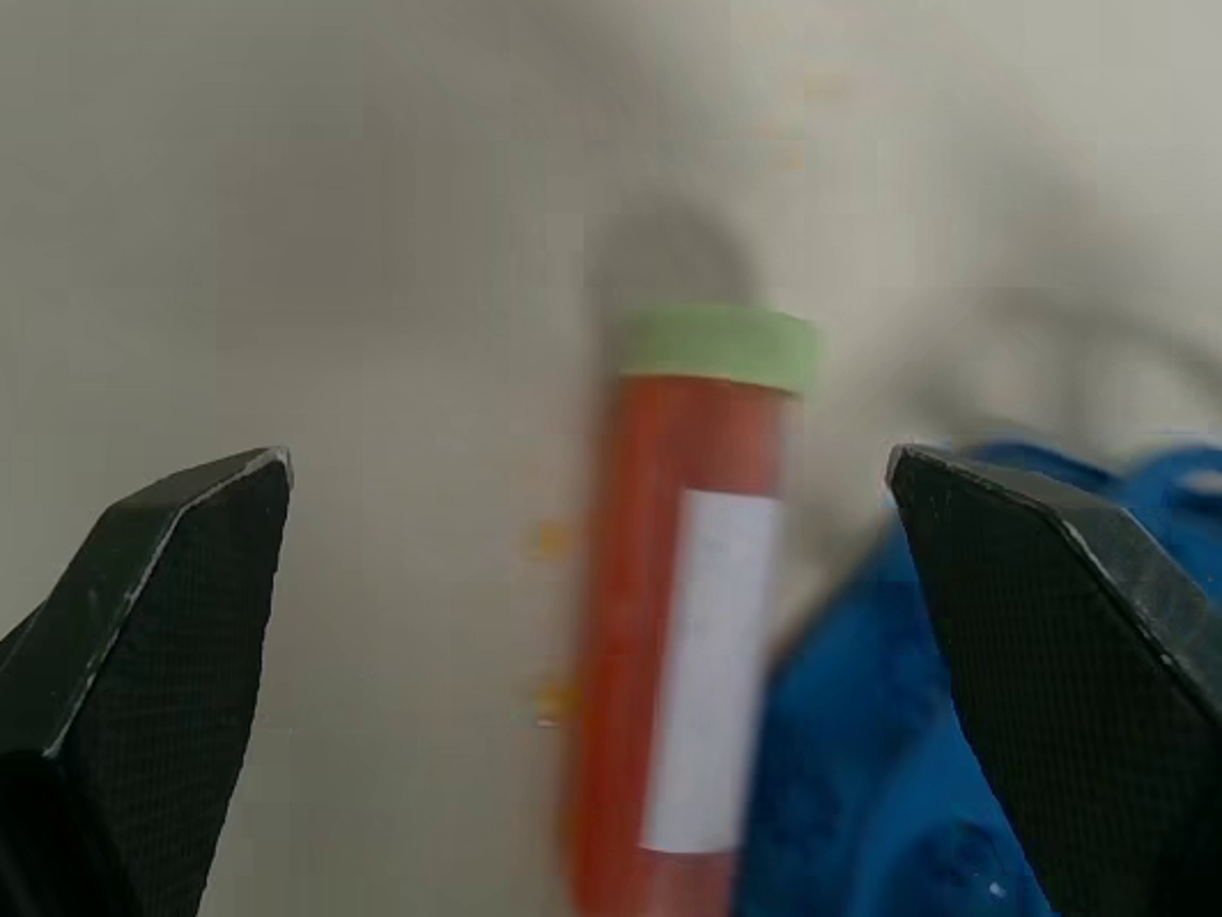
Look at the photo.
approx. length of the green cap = 35 millimeters
